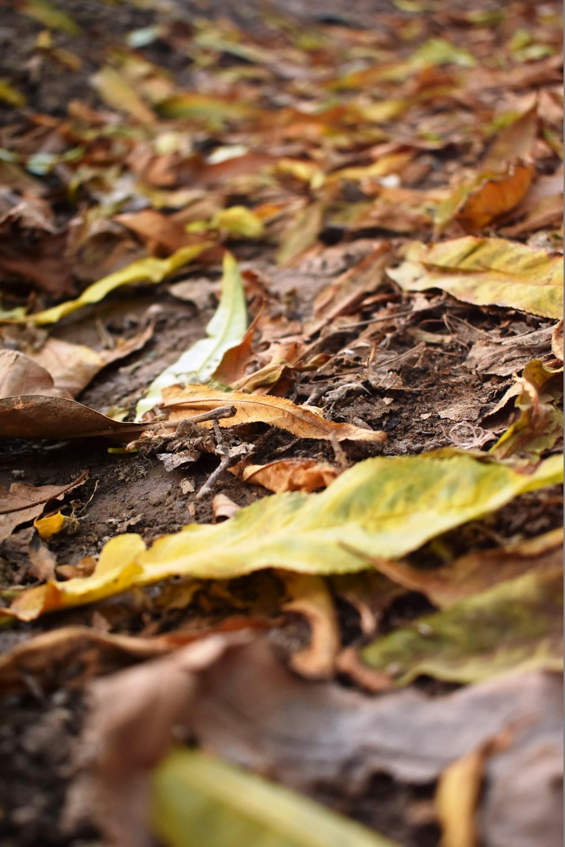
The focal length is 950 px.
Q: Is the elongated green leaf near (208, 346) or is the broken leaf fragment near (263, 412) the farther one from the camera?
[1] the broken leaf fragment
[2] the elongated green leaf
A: 2
